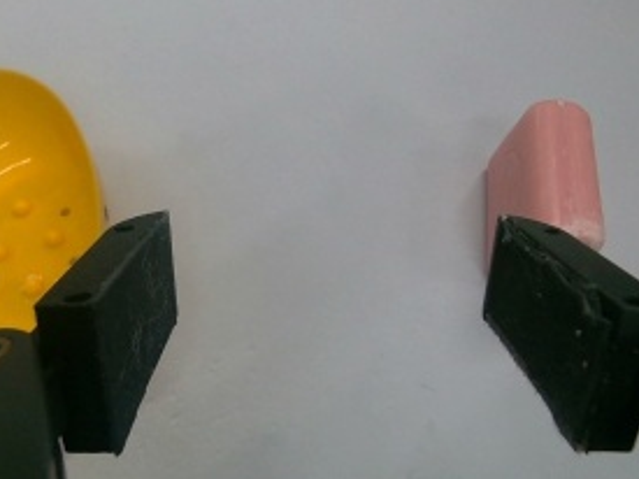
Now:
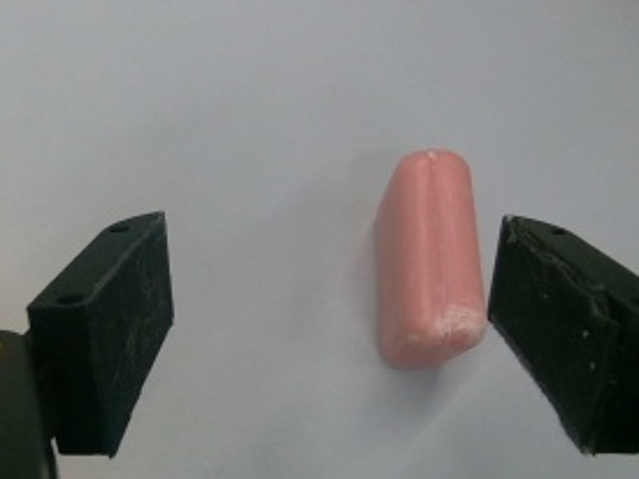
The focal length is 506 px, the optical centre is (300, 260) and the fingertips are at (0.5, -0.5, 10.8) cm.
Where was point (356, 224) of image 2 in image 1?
[468, 171]
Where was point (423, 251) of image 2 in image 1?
[553, 174]
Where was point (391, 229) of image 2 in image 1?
[516, 161]
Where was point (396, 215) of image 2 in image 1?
[522, 149]
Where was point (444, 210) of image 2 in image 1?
[571, 145]
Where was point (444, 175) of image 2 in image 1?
[571, 120]
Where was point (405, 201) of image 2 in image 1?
[533, 137]
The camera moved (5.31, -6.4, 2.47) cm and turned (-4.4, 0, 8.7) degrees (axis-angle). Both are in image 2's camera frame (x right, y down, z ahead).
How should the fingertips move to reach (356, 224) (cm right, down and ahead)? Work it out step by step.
Match in image 1: (468, 171)
Lens distortion: small
Without the rotation = (468, 171) rotated by (4.4, 0, -8.7) degrees = (452, 105)
Shift in y = 105 - 224 = -119 px
Pixels from centre = 105 - 260 = -155 px
Depth = (focal length * move down - pixels from centre * move ahead) / shift = (506 * (-6.4) - (-155) * 2.47) / (-119) = (-3238.4 - (-382.85)) / (-119) = -2855.55 / (-119) = 24.0 cm
Right of the camera = (x - centre x) * depth / focal length = (356 - 300) * 24.0 / 506 = 2.7 cm
Down from the camera = (y - centre y) * depth / focal length = (224 - 260) * 24.0 / 506 = -1.7 cm
Offset = (right, down, depth) - fingertips = (2.7, -1.7, 24.0) - (0.5, -0.5, 10.8) = (2.2, -1.2, 13.2) cm
If I closed now, would that point be between the fingertips? no
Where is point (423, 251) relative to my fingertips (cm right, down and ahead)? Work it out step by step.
Match in image 1: (553, 174)
Lens distortion: small
Without the rotation = (553, 174) rotated by (4.4, 0, -8.7) degrees = (539, 95)
Shift in y = 95 - 251 = -156 px
Pixels from centre = 95 - 260 = -165 px
Depth = (focal length * move down - pixels from centre * move ahead) / shift = (506 * (-6.4) - (-165) * 2.47) / (-156) = (-3238.4 - (-407.55)) / (-156) = -2830.85 / (-156) = 18.1 cm
Right of the camera = (x - centre x) * depth / focal length = (423 - 300) * 18.1 / 506 = 4.4 cm
Down from the camera = (y - centre y) * depth / focal length = (251 - 260) * 18.1 / 506 = -0.3 cm
Offset = (right, down, depth) - fingertips = (4.4, -0.3, 18.1) - (0.5, -0.5, 10.8) = (3.9, 0.2, 7.3) cm
If I closed now, would that point be between the fingertips? no
